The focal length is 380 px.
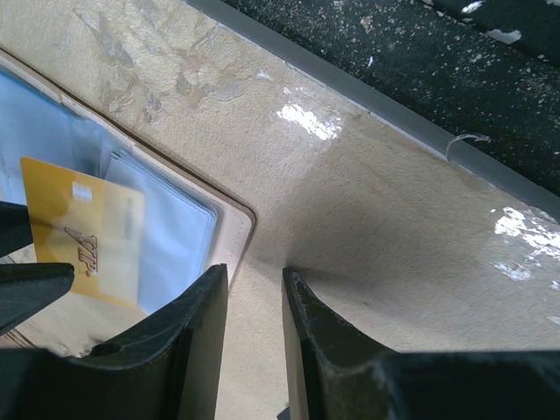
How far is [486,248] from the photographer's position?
107mm

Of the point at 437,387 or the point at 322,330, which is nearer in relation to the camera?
the point at 437,387

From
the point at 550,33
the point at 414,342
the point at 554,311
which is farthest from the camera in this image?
the point at 414,342

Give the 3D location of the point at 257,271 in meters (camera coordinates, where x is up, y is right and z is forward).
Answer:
(-0.026, -0.010, 0.160)

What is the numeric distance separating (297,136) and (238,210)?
4.1 cm

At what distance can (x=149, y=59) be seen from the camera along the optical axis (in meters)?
0.133

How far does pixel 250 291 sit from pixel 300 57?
101 mm

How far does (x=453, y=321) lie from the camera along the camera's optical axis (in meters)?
0.125

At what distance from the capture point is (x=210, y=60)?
0.121 metres

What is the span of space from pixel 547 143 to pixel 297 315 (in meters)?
0.082

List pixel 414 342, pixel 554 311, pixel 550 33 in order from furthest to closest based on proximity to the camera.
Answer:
1. pixel 414 342
2. pixel 554 311
3. pixel 550 33

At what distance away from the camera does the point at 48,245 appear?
18.3 cm

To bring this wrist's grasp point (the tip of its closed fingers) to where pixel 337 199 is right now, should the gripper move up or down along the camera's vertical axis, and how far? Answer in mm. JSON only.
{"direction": "up", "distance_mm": 29}

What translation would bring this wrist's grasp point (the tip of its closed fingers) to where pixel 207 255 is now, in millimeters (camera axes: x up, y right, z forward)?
(5, -22, 20)

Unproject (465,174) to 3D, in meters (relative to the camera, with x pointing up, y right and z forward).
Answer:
(0.009, 0.049, 0.100)

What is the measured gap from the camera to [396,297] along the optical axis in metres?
0.132

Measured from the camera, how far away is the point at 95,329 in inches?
11.40

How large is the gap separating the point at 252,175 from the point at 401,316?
0.241 ft

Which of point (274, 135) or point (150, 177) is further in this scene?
point (150, 177)

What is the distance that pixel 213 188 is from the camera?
0.490 ft

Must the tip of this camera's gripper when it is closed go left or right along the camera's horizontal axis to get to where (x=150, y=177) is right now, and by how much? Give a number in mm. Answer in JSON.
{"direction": "left", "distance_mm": 43}

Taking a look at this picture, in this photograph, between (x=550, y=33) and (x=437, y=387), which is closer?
(x=437, y=387)

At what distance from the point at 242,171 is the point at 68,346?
314 millimetres

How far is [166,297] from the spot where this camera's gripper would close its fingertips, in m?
0.067

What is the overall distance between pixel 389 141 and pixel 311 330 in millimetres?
56

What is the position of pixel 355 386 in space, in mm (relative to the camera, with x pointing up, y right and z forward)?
(-18, 8, 38)

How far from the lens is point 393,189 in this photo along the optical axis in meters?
0.112
